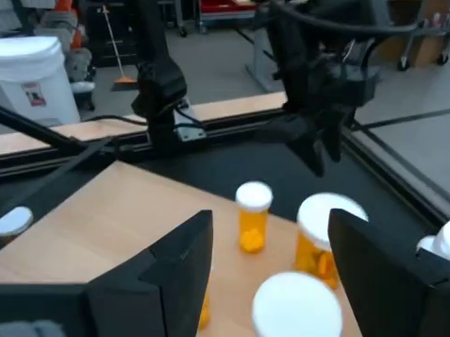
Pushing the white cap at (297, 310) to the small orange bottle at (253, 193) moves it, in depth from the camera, farther
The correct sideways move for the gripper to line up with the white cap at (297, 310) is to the right.
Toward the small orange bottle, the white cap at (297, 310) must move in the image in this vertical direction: up.
